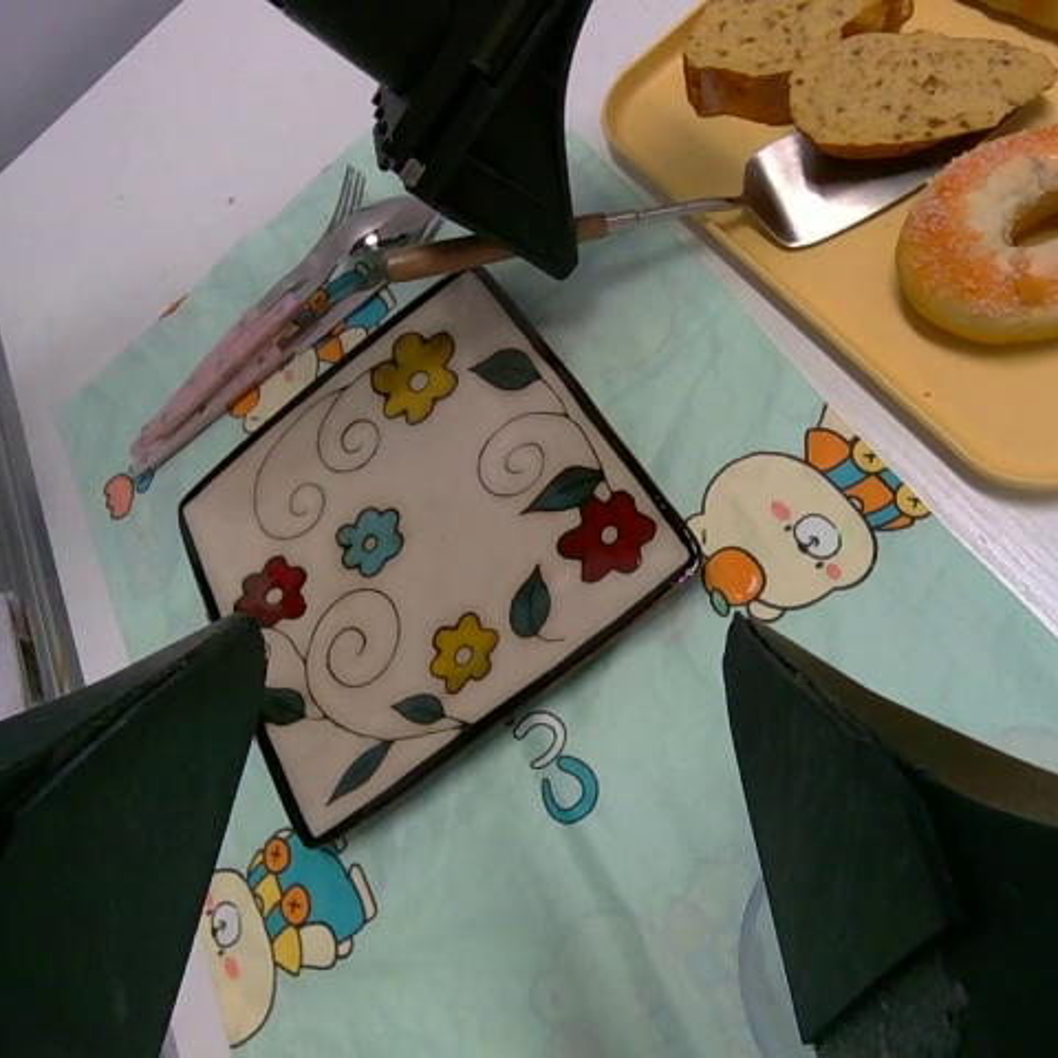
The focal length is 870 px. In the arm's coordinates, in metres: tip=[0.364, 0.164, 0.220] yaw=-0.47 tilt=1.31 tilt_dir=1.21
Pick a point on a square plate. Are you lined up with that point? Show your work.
Square plate: at (437, 530)
Going straight down, the gripper lands at: (721, 786)
Offset right in the image ≈ -0.122 m
Offset up in the image ≈ 0.120 m
Image right, in the arm's axes = (cos(yaw), sin(yaw)) = (cos(-0.47), sin(-0.47)) = (0.892, -0.453)
Image up, in the arm's axes = (-sin(yaw), cos(yaw)) = (0.453, 0.892)
Move = offset right * image right + offset up * image up = -0.122 * (0.892, -0.453) + 0.120 * (0.453, 0.892) = (-0.054, 0.162) m
Target = tip + move = (0.364, 0.164) + (-0.054, 0.162) = (0.310, 0.326) m
Length of the move = sqrt((-0.054)^2 + 0.162^2) = 0.171 m
Lined up (within 0.02 m)? 0.171 >= 0.02, so no
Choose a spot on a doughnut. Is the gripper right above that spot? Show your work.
Doughnut: at (986, 287)
Going straight down, the gripper lands at: (721, 786)
Offset right in the image ≈ 0.117 m
Offset up in the image ≈ 0.164 m
Image right, in the arm's axes = (cos(yaw), sin(yaw)) = (cos(-0.47), sin(-0.47)) = (0.892, -0.453)
Image up, in the arm's axes = (-sin(yaw), cos(yaw)) = (0.453, 0.892)
Move = offset right * image right + offset up * image up = 0.117 * (0.892, -0.453) + 0.164 * (0.453, 0.892) = (0.179, 0.093) m
Target = tip + move = (0.364, 0.164) + (0.179, 0.093) = (0.543, 0.257) m
Length of the move = sqrt(0.179^2 + 0.093^2) = 0.202 m
Lined up (within 0.02 m)? 0.202 >= 0.02, so no
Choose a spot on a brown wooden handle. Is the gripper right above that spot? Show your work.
Brown wooden handle: at (452, 254)
Going straight down, the gripper lands at: (721, 786)
Offset right in the image ≈ -0.083 m
Offset up in the image ≈ 0.215 m
Image right, in the arm's axes = (cos(yaw), sin(yaw)) = (cos(-0.47), sin(-0.47)) = (0.892, -0.453)
Image up, in the arm's axes = (-sin(yaw), cos(yaw)) = (0.453, 0.892)
Move = offset right * image right + offset up * image up = -0.083 * (0.892, -0.453) + 0.215 * (0.453, 0.892) = (0.023, 0.229) m
Target = tip + move = (0.364, 0.164) + (0.023, 0.229) = (0.387, 0.393) m
Length of the move = sqrt(0.023^2 + 0.229^2) = 0.230 m
Lined up (within 0.02 m)? 0.230 >= 0.02, so no
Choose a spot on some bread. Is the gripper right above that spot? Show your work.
Bread: at (873, 93)
Going straight down, the gripper lands at: (721, 786)
Offset right in the image ≈ 0.094 m
Offset up in the image ≈ 0.278 m
Image right, in the arm's axes = (cos(yaw), sin(yaw)) = (cos(-0.47), sin(-0.47)) = (0.892, -0.453)
Image up, in the arm's axes = (-sin(yaw), cos(yaw)) = (0.453, 0.892)
Move = offset right * image right + offset up * image up = 0.094 * (0.892, -0.453) + 0.278 * (0.453, 0.892) = (0.210, 0.205) m
Target = tip + move = (0.364, 0.164) + (0.210, 0.205) = (0.574, 0.369) m
Length of the move = sqrt(0.210^2 + 0.205^2) = 0.293 m
Lined up (within 0.02 m)? 0.293 >= 0.02, so no
